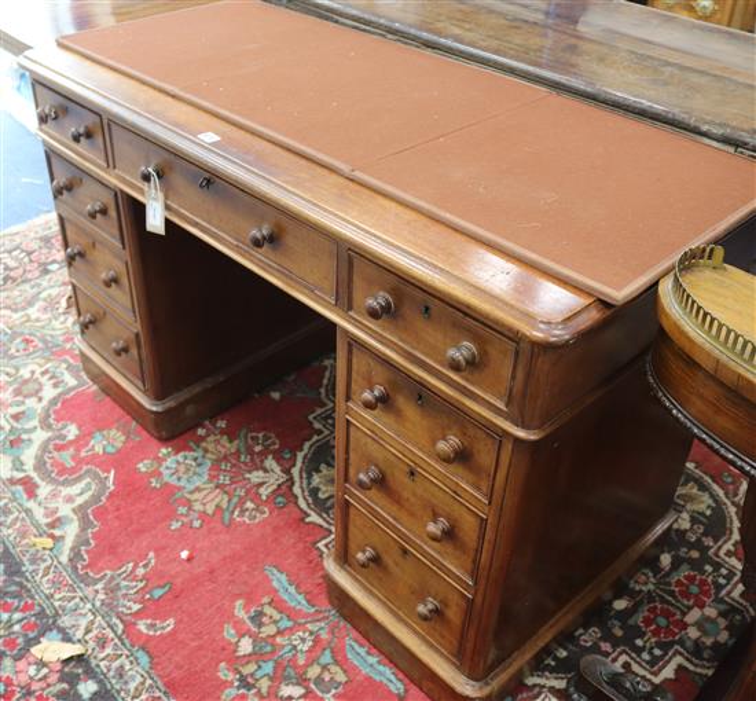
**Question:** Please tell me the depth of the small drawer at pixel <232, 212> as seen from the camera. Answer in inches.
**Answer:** The camera is 85.8 in from the small drawer at pixel <232, 212>.

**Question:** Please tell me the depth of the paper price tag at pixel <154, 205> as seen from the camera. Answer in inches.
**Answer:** The camera is 91.4 in from the paper price tag at pixel <154, 205>.

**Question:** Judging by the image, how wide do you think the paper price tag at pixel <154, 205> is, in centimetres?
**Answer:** Something like 3.4 cm.

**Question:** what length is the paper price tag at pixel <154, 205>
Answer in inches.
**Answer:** I make the paper price tag at pixel <154, 205> about 4.5 in.

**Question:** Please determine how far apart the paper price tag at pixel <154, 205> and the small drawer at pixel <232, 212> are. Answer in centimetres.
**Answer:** Straight line: 21.0 cm.

